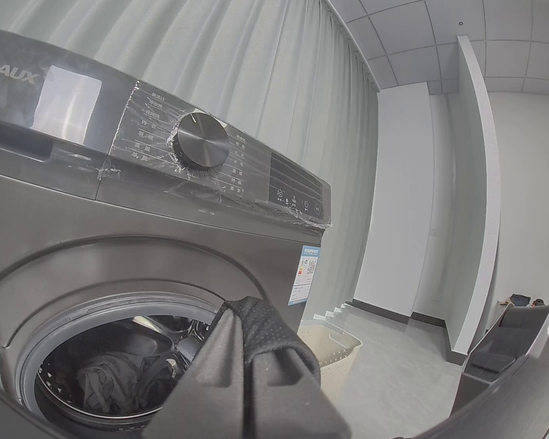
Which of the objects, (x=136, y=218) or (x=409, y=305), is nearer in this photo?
(x=136, y=218)

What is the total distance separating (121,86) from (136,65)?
613 millimetres

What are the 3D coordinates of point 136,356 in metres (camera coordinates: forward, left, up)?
(0.329, 0.279, -0.302)

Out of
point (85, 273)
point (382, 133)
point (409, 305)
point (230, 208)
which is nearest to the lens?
point (85, 273)

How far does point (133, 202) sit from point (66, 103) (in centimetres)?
10.3

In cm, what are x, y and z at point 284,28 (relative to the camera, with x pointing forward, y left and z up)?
(99.0, -11.3, 121.5)

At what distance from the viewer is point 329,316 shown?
187.8cm

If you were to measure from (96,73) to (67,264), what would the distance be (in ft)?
0.566

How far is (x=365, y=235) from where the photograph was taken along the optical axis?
7.460 ft

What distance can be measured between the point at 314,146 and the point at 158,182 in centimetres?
125.5

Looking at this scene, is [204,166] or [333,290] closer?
[204,166]

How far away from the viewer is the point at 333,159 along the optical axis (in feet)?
4.902

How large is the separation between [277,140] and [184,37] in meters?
0.654

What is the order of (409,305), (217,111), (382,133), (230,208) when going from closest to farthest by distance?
(230,208), (217,111), (409,305), (382,133)

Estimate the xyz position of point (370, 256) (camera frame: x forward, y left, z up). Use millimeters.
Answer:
(2303, -1116, -432)

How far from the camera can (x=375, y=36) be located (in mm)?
1601

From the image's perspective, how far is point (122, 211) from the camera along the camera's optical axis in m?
0.146

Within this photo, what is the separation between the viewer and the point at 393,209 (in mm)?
2195

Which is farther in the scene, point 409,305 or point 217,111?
point 409,305

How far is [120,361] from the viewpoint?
301 millimetres

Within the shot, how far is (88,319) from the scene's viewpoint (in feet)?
0.438

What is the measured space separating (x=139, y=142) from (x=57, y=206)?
89 millimetres

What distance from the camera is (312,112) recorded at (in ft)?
4.056
